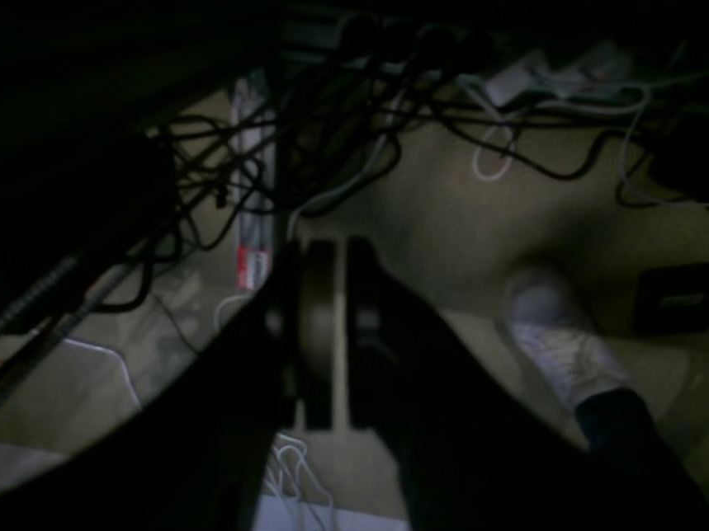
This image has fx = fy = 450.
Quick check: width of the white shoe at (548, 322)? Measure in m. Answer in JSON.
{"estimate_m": 0.102}

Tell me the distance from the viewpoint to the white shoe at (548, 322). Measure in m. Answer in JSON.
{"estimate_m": 0.658}

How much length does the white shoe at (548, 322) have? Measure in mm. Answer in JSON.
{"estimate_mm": 206}

